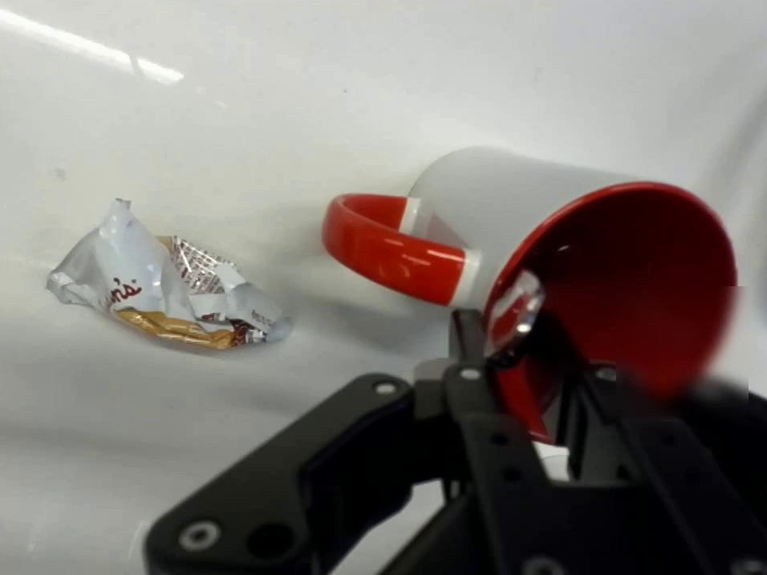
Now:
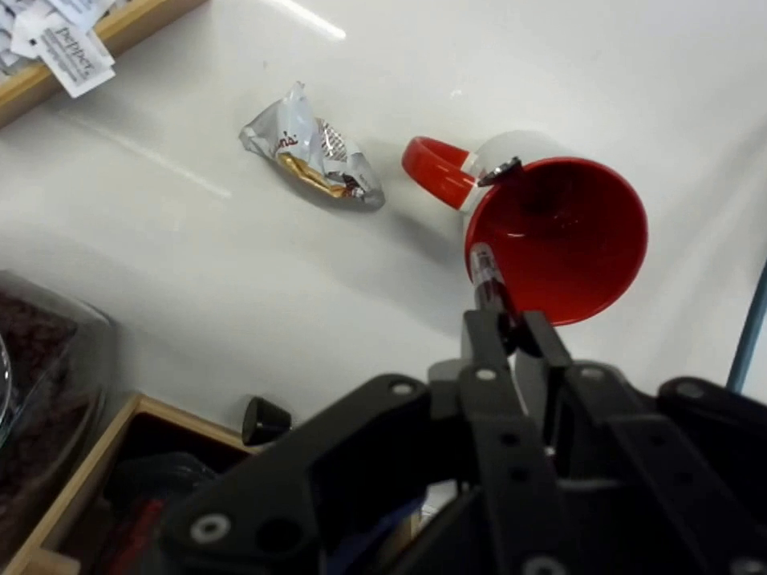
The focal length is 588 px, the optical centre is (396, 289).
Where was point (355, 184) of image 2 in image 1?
[247, 326]
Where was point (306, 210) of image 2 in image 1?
[181, 362]
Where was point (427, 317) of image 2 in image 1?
hidden
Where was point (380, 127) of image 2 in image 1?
[263, 226]
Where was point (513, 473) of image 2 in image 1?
on the gripper
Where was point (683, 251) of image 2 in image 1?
hidden
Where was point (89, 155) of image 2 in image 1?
out of view
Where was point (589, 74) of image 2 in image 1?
[533, 98]
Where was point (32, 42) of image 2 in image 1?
out of view
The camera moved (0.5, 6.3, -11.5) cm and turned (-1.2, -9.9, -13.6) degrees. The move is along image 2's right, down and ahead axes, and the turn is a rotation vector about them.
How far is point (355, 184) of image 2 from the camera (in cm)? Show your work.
Match in image 1: (247, 326)
Lens distortion: small
Without the rotation = (247, 326) rotated by (1.2, 9.9, 13.6) degrees = (348, 290)
Disparity in y = 290 - 184 = 106 px
Pixels from centre = 290 - 289 = 1 px
Depth = (focal length · move down - pixels from centre · move ahead) / disparity = (588 · 6.3 - 1 · (-11.5)) / 106 = (3704.4 - (-11.5)) / 106 = 3715.9 / 106 = 35.1 cm
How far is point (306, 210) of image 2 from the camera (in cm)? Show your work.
Match in image 1: (181, 362)
Lens distortion: small
Without the rotation = (181, 362) rotated by (1.2, 9.9, 13.6) degrees = (281, 308)
Disparity in y = 308 - 210 = 98 px
Pixels from centre = 308 - 289 = 19 px
Depth = (focal length · move down - pixels from centre · move ahead) / disparity = (588 · 6.3 - 19 · (-11.5)) / 98 = (3704.4 - (-218.5)) / 98 = 3922.9 / 98 = 40.0 cm
